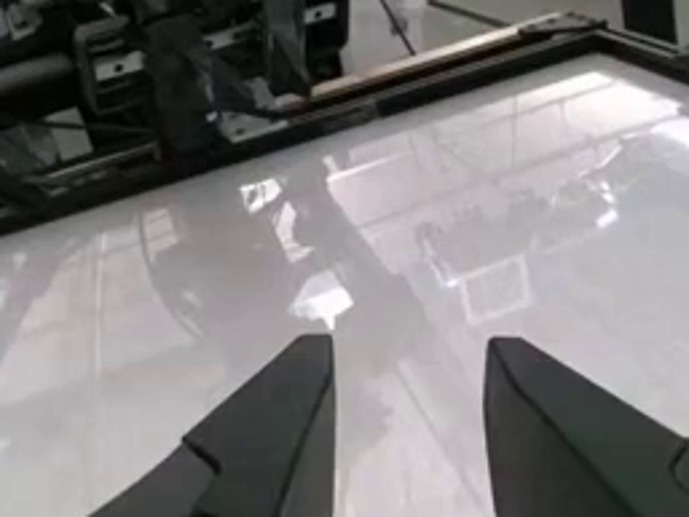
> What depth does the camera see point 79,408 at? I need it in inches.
17.5
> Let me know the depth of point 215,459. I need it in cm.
7.2
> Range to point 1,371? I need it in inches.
19.8
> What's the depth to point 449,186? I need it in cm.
59.6
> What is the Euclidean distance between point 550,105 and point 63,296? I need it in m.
0.402
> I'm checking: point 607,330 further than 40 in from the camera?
No.
